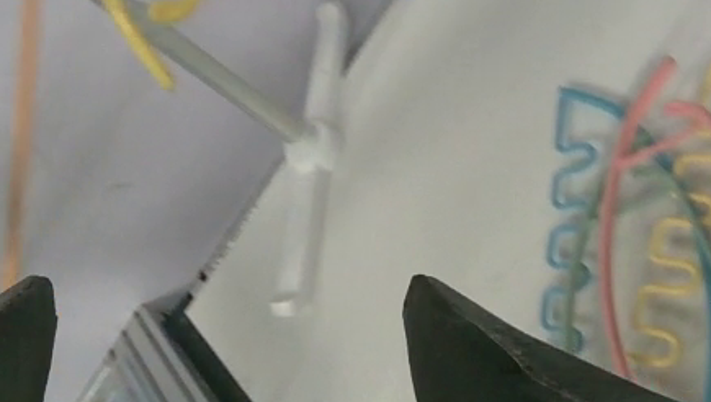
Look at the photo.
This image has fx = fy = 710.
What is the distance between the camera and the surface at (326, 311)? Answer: 67.0 centimetres
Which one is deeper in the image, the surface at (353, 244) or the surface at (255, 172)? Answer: the surface at (255, 172)
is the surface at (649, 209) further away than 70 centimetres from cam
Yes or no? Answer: no
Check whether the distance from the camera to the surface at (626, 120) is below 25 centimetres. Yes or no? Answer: no
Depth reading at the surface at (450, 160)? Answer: 65.3 centimetres
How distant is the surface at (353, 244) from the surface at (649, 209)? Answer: 26.0 centimetres
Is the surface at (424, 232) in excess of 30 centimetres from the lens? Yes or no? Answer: yes
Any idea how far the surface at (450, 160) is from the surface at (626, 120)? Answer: 15.6 centimetres
